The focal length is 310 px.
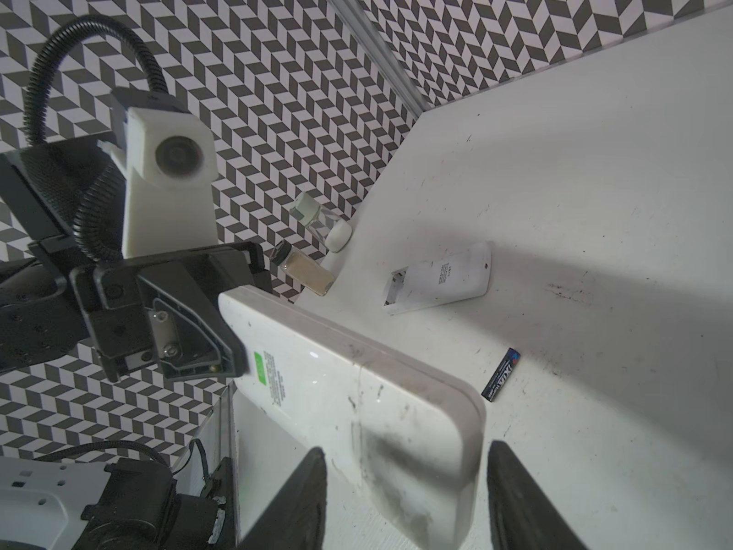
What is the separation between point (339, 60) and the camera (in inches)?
26.61

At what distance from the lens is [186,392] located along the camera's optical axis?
0.71 m

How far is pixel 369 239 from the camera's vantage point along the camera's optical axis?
54.2 centimetres

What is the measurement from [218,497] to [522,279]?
0.49 metres

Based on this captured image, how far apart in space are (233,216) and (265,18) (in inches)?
13.88

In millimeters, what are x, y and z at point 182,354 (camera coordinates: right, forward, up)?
(-104, 184, -44)

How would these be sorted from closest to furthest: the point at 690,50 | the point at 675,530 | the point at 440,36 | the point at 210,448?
the point at 675,530 → the point at 690,50 → the point at 440,36 → the point at 210,448

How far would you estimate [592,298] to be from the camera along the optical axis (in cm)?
20.5

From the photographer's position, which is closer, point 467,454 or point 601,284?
point 467,454

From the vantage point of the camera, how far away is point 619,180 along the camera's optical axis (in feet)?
0.78

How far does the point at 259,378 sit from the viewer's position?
0.15 meters

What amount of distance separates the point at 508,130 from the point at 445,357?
291 millimetres

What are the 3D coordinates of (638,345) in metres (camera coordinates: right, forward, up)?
(0.165, 0.170, -0.040)

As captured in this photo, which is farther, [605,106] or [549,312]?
[605,106]

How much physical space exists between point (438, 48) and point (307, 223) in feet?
1.19

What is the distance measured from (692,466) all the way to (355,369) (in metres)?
0.17

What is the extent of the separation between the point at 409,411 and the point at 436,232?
0.33 metres

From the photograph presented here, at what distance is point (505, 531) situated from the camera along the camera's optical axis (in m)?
0.07

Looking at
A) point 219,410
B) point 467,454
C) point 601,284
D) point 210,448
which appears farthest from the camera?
point 219,410

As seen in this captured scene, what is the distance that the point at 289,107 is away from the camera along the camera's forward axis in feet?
2.17

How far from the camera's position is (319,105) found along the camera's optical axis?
684 mm

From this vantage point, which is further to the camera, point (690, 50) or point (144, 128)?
point (690, 50)

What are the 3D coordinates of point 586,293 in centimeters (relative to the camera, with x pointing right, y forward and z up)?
(16.1, 21.0, -1.3)
